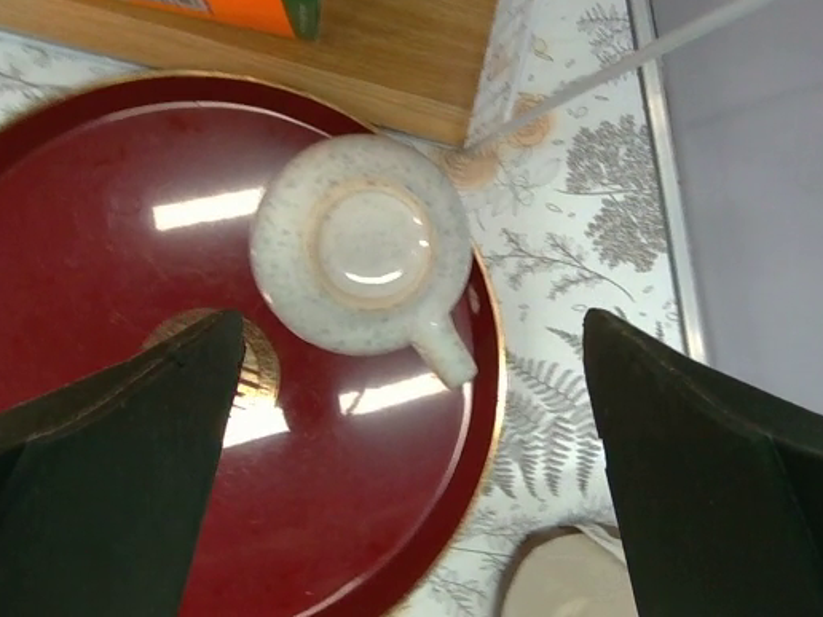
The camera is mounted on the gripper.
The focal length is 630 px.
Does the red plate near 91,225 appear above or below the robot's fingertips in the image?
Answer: above
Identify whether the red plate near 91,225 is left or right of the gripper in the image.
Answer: left
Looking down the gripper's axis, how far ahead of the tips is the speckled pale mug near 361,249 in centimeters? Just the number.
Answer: 7.4
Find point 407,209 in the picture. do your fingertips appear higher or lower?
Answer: lower
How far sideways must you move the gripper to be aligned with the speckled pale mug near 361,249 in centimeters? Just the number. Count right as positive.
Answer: -2.1
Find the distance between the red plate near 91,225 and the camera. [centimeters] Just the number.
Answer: 30.9
